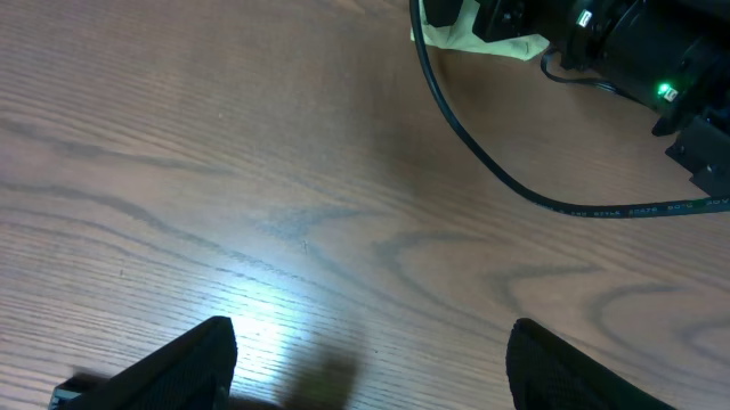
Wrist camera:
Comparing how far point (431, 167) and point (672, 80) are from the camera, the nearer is point (672, 80).
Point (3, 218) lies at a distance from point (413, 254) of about 36.2 centimetres.
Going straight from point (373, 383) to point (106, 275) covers 25.7 centimetres.
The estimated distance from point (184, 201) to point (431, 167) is 22.8 centimetres.
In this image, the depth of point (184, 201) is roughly 33.2 centimetres.
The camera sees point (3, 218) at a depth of 32.0 centimetres.
